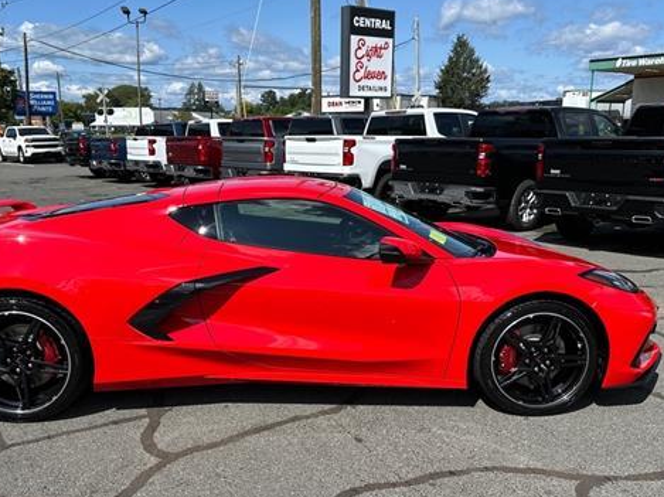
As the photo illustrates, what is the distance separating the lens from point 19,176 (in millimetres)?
25191

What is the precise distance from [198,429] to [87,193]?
15002 mm

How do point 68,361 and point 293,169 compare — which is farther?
point 293,169

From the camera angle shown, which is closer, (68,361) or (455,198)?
(68,361)

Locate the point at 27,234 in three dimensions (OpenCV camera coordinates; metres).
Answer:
(-1.76, -0.08, 3.85)

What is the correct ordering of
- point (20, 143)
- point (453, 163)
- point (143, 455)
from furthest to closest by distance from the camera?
point (20, 143), point (453, 163), point (143, 455)

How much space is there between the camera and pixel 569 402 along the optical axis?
3.89 meters

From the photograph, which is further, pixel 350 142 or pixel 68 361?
pixel 350 142

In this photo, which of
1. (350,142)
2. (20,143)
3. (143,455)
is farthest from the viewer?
(20,143)

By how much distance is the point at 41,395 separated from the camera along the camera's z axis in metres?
3.82

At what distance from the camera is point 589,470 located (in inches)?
130

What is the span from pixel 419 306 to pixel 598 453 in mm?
1158

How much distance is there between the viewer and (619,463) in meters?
3.39

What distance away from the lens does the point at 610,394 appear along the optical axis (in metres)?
4.25

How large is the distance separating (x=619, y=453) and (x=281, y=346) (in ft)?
5.99

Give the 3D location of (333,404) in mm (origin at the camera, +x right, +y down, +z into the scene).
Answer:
(8, 932, 4047)

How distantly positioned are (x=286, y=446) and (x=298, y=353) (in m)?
0.52

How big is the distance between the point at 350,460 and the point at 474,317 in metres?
1.06

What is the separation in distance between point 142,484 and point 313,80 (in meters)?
17.3

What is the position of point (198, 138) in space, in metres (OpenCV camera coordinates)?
(-3.16, -2.61, 16.14)

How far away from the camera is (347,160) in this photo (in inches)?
501

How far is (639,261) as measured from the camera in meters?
8.38

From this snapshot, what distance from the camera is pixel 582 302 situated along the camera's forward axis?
3838 mm
